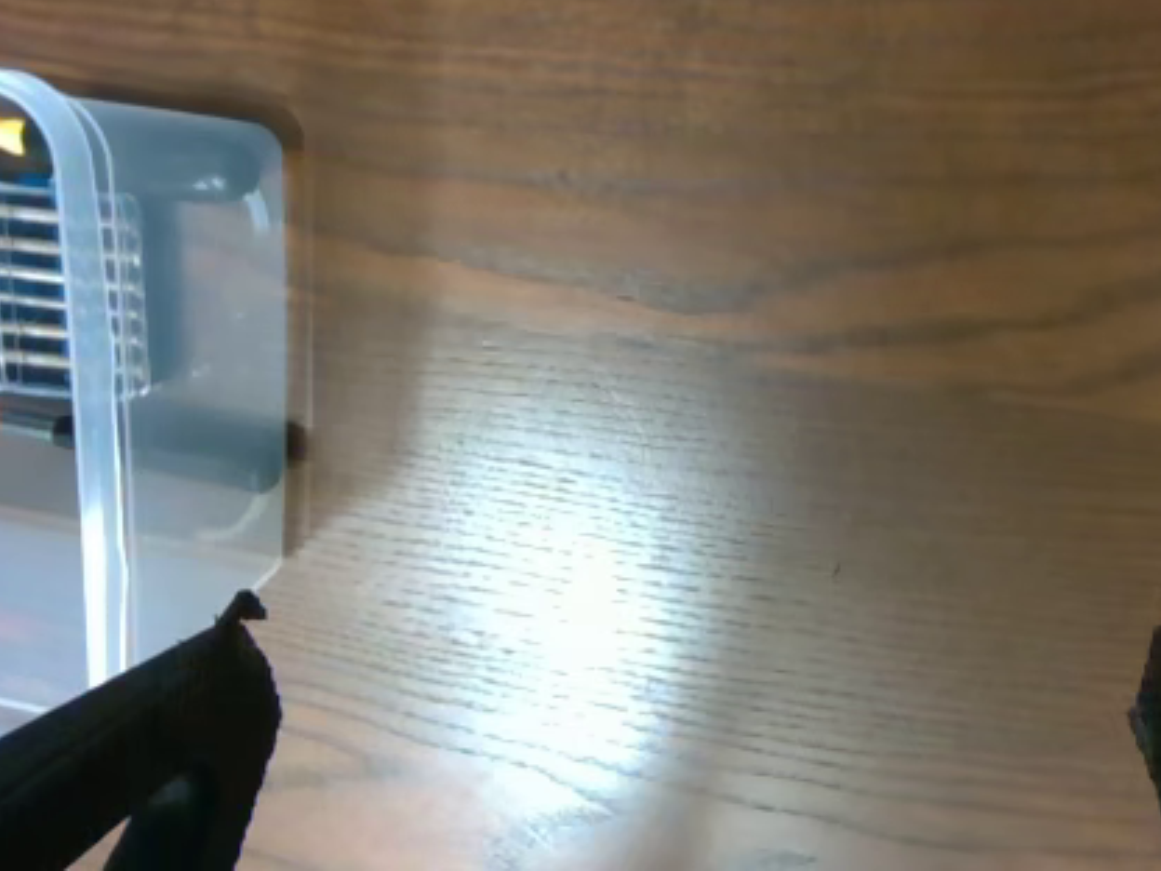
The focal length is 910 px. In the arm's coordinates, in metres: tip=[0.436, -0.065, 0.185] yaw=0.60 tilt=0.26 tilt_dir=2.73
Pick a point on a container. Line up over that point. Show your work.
Container: pixel (26, 559)
Going straight down, the gripper lands at: (787, 346)
Offset right in the picture ≈ -0.298 m
Offset up in the picture ≈ -0.096 m
Picture right, in the arm's axes = (cos(yaw), sin(yaw)) = (cos(0.60), sin(0.60)) = (0.825, 0.565)
Picture up, in the arm's axes = (-sin(yaw), cos(yaw)) = (-0.565, 0.825)
Move = offset right × picture right + offset up × picture up = -0.298 × (0.825, 0.565) + (-0.096) × (-0.565, 0.825) = (-0.192, -0.248) m
New position = tip + move = (0.436, -0.065) + (-0.192, -0.248) = (0.244, -0.313) m
Distance to move = √((-0.192)² + (-0.248)²) = 0.314 m
Lined up before the move (within 0.02 m)? 0.314 ≥ 0.02, so no
